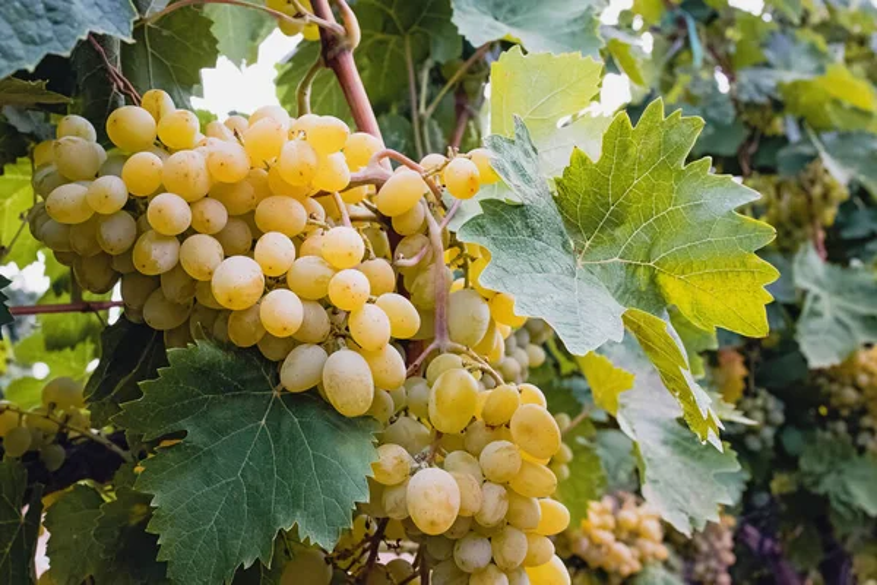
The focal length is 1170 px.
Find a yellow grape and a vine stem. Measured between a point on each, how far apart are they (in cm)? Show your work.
Yellow grape: at (433, 500), depth: about 40.0 cm
Vine stem: at (65, 307), depth: about 52.5 cm
Difference across the image: about 17.7 cm
Depth difference = 52.5 - 40.0 = 12.5 cm
Distance = sqrt(difference across the image^2 + depth difference^2) = sqrt(17.7^2 + 12.5^2) = 21.7 cm
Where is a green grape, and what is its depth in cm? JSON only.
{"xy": [348, 382], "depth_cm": 40.8}
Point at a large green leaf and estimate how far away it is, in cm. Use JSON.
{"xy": [626, 234], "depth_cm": 46.7}
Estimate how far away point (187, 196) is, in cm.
42.8
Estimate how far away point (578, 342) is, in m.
0.41
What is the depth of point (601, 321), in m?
0.42
